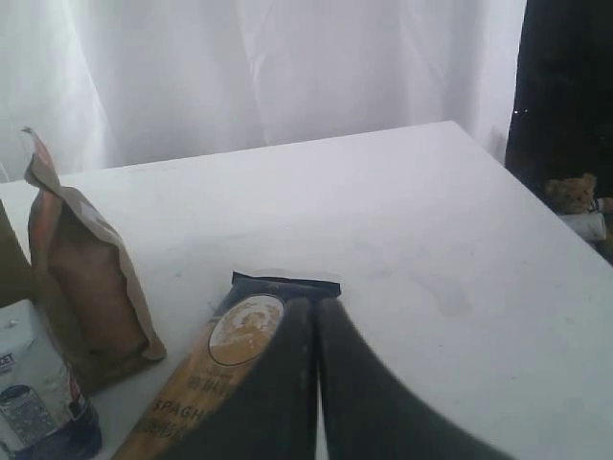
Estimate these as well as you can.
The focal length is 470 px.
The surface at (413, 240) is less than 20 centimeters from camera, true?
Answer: No.
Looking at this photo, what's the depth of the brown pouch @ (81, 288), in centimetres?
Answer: The depth of the brown pouch @ (81, 288) is 31.4 centimeters.
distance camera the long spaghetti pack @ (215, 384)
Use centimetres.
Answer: In this image, the depth of the long spaghetti pack @ (215, 384) is roughly 31.2 centimeters.
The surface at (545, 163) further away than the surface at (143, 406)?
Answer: Yes.
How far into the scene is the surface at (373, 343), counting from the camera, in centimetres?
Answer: The range from the camera to the surface at (373, 343) is 35.9 centimeters.
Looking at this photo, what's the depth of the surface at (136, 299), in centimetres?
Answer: From the viewpoint of this photo, the surface at (136, 299) is 34.4 centimeters away.
